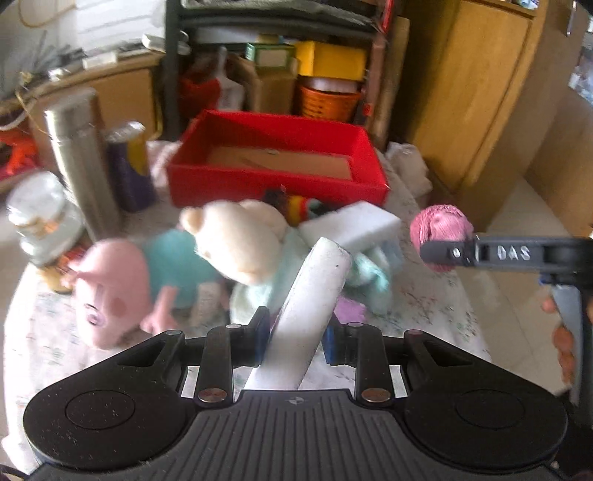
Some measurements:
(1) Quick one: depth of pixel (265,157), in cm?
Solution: 44.8
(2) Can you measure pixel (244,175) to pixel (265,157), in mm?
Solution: 152
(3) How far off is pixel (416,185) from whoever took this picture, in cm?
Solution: 61.4
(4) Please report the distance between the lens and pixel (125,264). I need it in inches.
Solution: 7.5
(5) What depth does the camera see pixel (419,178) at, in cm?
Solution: 66.8
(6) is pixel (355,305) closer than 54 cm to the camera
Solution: yes
